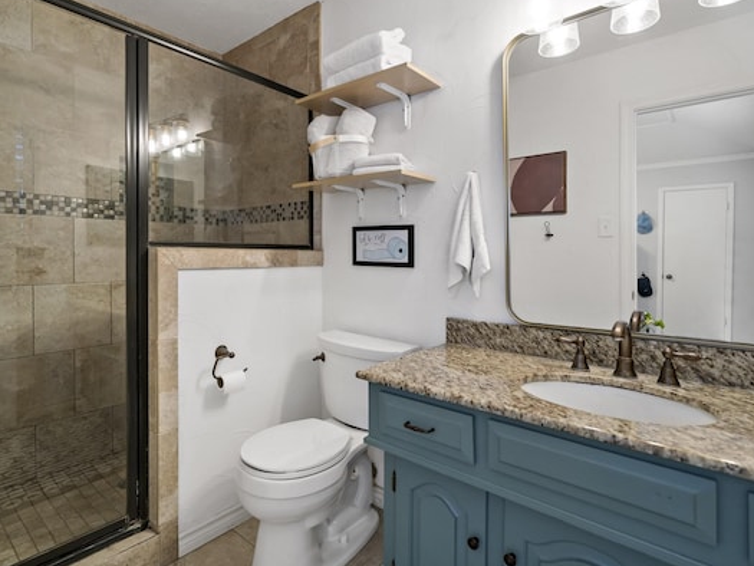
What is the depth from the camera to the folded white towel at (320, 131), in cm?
195.5
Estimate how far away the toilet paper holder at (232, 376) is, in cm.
176.1
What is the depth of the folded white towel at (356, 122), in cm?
188.8
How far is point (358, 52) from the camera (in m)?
1.74
